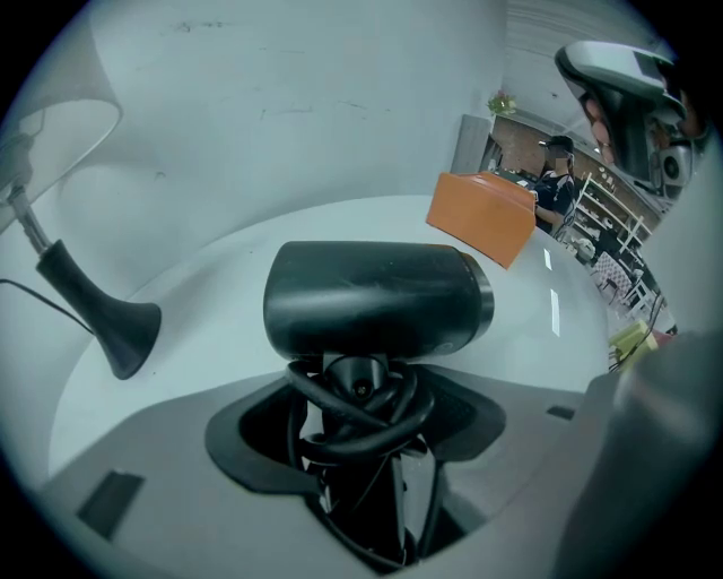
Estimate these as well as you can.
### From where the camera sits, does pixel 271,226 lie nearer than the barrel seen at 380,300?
nope

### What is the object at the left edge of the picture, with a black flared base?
It is a table lamp.

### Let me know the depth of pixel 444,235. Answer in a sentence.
The distance from the camera to pixel 444,235 is 23.6 centimeters.

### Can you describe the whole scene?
A white table stands against a pale, scuffed wall, with a lamp, an orange box and a dark cylinder with a looped cord on or above it. The gripper fills the bottom of the view. In the background on the right, a person in a dark cap is near some shelves in a room with a brick wall.

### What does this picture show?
It is a fisheye view of a white table with a dark cylindrical device and its bundled cord in front of the gripper, along with a lamp and an orange box.

